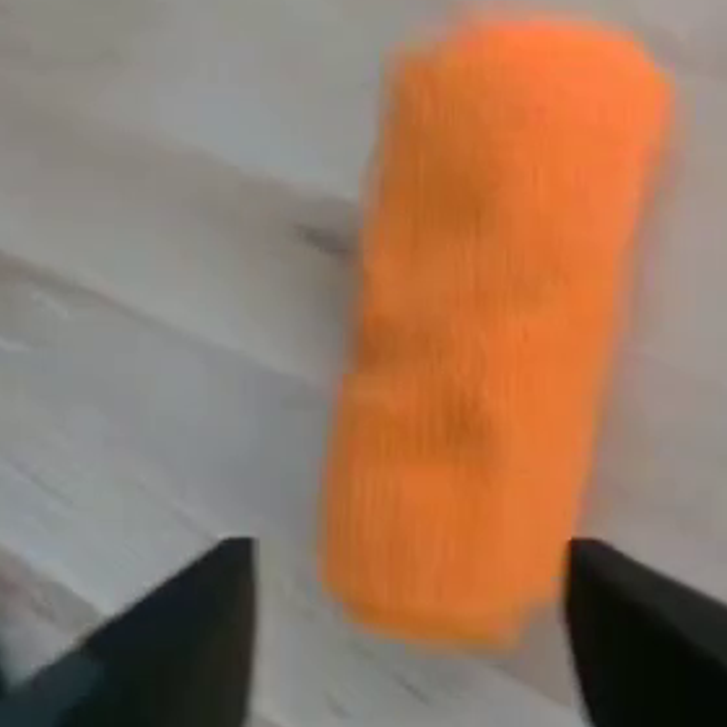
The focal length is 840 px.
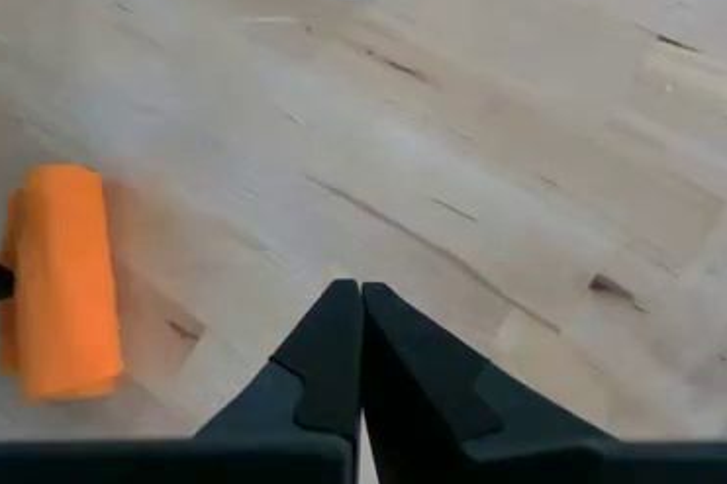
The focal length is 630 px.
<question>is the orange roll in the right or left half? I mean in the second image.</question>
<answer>Left</answer>
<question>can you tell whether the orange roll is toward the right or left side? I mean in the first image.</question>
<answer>Right</answer>
